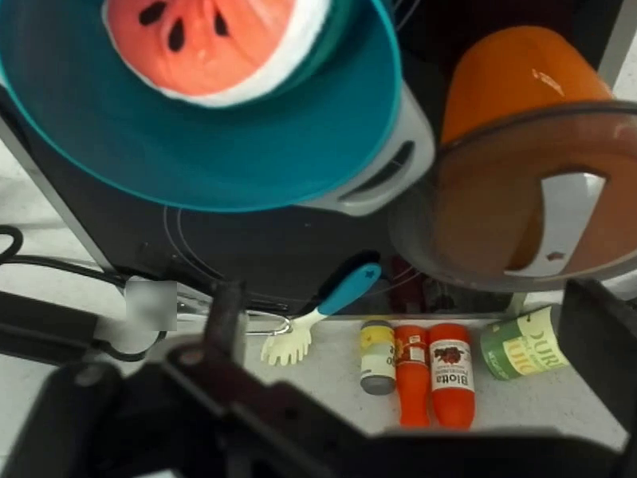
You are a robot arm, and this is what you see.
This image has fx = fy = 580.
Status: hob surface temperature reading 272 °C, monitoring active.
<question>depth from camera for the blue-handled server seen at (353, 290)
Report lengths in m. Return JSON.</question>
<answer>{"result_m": 0.405}</answer>
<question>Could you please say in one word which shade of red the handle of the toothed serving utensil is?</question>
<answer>Blue</answer>
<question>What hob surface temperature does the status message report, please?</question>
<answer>The reported hob surface temperature is 272 °C.</answer>
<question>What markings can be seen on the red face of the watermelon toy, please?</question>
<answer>Black seed-shaped spots</answer>
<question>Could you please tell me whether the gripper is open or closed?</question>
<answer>The gripper is open.</answer>
